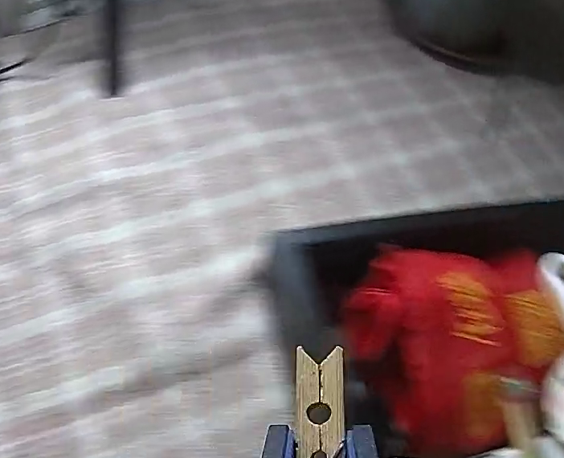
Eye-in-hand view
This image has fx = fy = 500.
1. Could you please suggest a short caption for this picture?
Gripper beside an open container
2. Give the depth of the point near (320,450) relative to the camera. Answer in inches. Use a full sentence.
In this image, the depth of the point near (320,450) is roughly 4.4 in.
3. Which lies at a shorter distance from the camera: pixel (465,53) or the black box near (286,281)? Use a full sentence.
Of pixel (465,53) and the black box near (286,281), nearest the camera position is the black box near (286,281).
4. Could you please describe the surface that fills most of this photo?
It is a pale surface with a checked pattern of lighter lines, and it looks like cloth.
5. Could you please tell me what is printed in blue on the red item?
The markings on the red item are actually yellow-orange rather than blue.
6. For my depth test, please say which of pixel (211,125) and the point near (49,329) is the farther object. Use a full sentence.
Of pixel (211,125) and the point near (49,329), the one with the larger depth is pixel (211,125).
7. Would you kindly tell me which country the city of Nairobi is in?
Nairobi is in Kenya.
